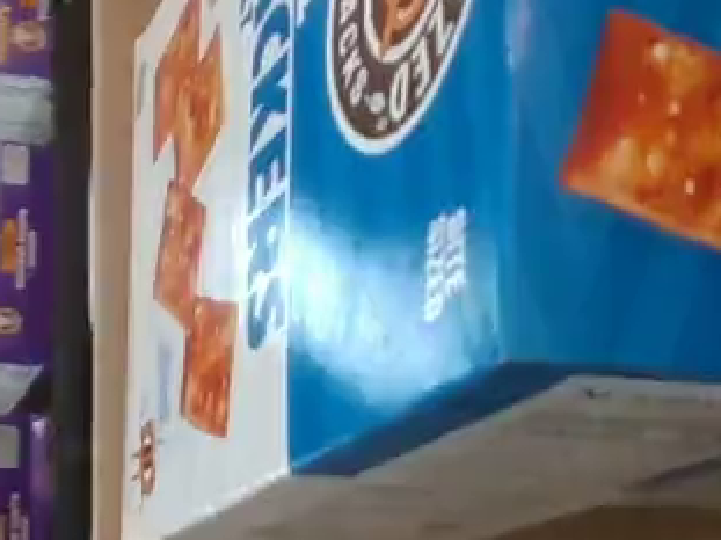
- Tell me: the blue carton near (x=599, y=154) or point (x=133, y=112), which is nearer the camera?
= blue carton near (x=599, y=154)
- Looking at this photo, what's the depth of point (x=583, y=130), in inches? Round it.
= 7
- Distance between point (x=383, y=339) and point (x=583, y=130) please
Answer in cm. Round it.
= 4
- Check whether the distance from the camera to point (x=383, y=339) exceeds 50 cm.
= No.
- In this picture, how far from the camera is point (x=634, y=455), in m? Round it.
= 0.21
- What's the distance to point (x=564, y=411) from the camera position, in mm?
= 182
